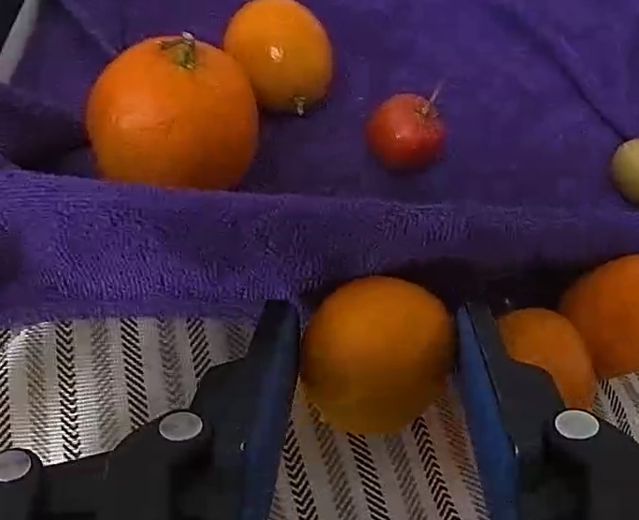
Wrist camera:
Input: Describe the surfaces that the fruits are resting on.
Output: A purple towel and a striped patterned cloth
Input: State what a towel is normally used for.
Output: Drying things
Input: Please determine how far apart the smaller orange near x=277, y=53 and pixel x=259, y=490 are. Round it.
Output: 0.12 m
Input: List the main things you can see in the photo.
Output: Orange fruits, a small red fruit, a towel, patterned fabric, gripper jaws
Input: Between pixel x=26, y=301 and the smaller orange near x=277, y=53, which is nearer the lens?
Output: Pixel x=26, y=301
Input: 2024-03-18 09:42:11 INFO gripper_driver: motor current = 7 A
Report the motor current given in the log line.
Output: The motor current is 7 A.
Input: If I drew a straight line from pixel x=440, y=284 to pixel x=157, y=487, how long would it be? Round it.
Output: 0.08 m
